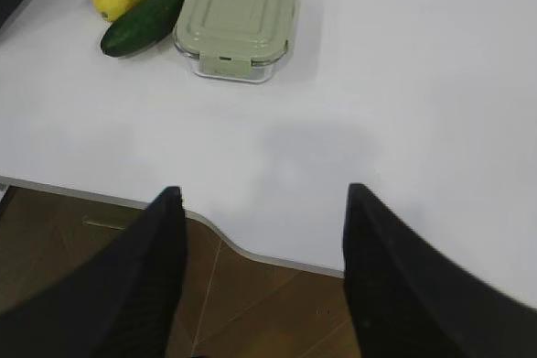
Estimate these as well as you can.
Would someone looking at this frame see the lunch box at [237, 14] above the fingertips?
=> Yes.
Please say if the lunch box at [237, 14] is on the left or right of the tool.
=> Confirmed: left.
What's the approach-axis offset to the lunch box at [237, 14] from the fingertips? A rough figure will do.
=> About 12 inches, forward only.
